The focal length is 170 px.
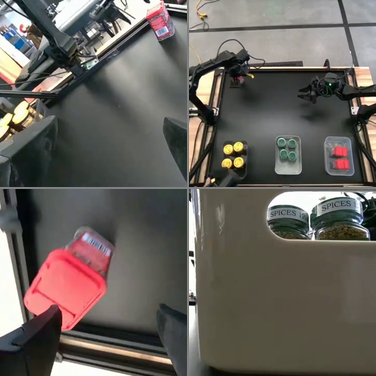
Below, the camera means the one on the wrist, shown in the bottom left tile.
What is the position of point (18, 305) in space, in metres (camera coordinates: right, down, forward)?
(-0.111, 0.034, 0.250)

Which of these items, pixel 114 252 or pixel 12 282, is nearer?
pixel 114 252

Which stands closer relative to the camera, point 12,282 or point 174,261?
point 174,261

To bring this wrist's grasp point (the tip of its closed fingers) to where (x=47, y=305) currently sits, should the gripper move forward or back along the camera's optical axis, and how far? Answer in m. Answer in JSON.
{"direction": "forward", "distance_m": 0.020}

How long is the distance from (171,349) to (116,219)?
0.429 feet

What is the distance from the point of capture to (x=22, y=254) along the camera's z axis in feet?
0.633

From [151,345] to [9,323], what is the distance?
224 mm

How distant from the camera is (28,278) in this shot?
0.689 ft

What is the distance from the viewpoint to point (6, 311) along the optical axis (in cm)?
26.4

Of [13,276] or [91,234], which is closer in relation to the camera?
[91,234]

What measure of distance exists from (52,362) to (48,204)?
0.153 metres

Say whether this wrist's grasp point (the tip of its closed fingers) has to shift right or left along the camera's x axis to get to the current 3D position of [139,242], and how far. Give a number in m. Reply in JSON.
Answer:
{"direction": "right", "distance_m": 0.039}

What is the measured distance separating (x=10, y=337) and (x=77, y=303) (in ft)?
0.214

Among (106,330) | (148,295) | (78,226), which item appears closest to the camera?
(78,226)

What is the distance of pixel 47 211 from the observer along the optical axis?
0.583 feet

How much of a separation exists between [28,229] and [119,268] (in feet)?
0.373

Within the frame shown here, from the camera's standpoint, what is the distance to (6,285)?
235 millimetres

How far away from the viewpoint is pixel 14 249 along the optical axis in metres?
0.189

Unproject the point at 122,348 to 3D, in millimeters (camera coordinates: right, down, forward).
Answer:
(41, 95, 240)

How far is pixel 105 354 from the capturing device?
0.871ft

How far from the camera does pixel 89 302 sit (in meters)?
0.124

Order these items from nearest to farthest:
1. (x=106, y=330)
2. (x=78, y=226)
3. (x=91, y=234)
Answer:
(x=91, y=234) → (x=78, y=226) → (x=106, y=330)

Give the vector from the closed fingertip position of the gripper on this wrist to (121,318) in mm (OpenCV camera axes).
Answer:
(29, 29, 123)

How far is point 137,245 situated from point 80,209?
71mm

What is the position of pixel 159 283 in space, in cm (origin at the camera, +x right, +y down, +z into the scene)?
(7.8, 0.2, 19.7)

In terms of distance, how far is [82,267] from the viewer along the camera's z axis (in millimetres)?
114

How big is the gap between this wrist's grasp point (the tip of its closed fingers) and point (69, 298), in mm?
32
